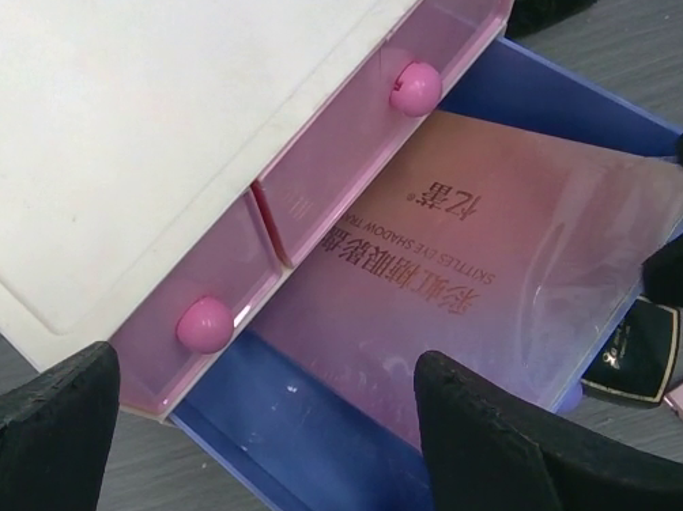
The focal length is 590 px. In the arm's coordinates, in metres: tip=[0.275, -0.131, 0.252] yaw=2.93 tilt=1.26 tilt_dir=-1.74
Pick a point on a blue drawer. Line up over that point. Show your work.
Blue drawer: pixel (334, 473)
Spot straight below the gripper: (308, 440)
Offset right in the image ≈ 0.013 m
Offset up in the image ≈ -0.016 m
Image right, in the arm's axes = (cos(yaw), sin(yaw)) = (cos(2.93), sin(2.93)) = (-0.978, 0.210)
Image up, in the arm's axes = (-sin(yaw), cos(yaw)) = (-0.210, -0.978)
Move = offset right * image right + offset up * image up = 0.013 * (-0.978, 0.210) + (-0.016) * (-0.210, -0.978) = (-0.009, 0.018) m
New position = tip + move = (0.275, -0.131) + (-0.009, 0.018) = (0.266, -0.113) m
Distance to move = sqrt((-0.009)^2 + 0.018^2) = 0.02012 m
Lined up to begin with (within 0.02 m)? 0.02012 >= 0.02, so no
